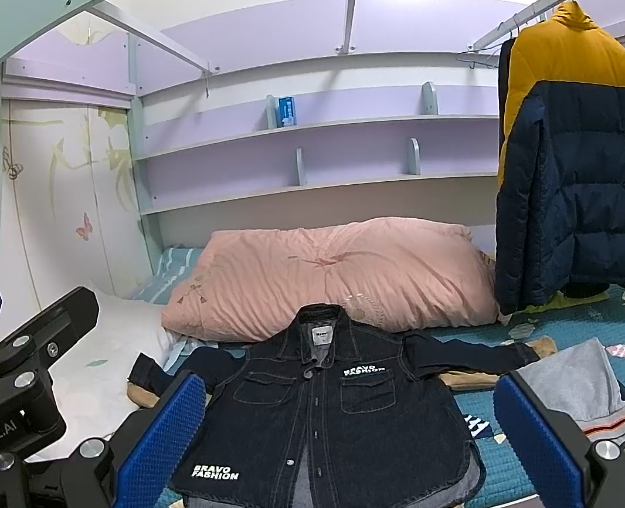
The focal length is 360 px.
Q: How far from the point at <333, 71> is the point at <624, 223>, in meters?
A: 1.25 m
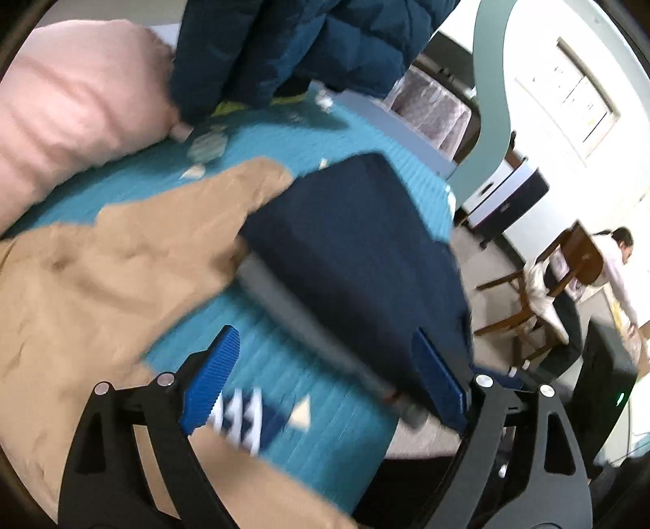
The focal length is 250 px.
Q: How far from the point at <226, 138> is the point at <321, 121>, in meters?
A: 0.31 m
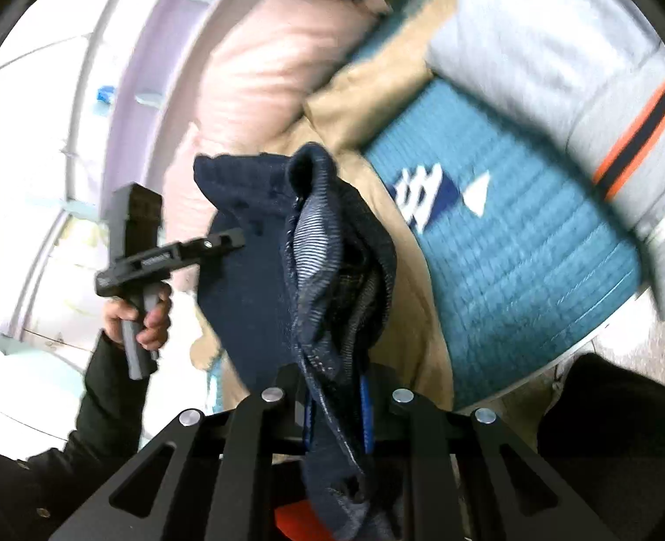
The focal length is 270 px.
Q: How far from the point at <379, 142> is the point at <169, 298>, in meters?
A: 0.31 m
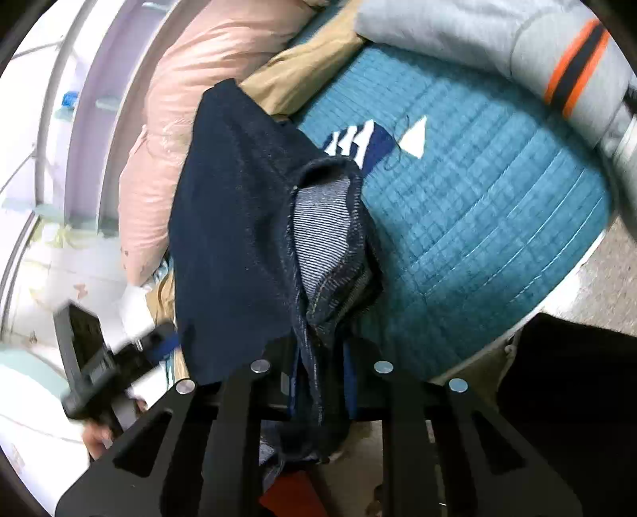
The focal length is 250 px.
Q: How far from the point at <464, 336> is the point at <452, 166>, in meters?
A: 0.10 m
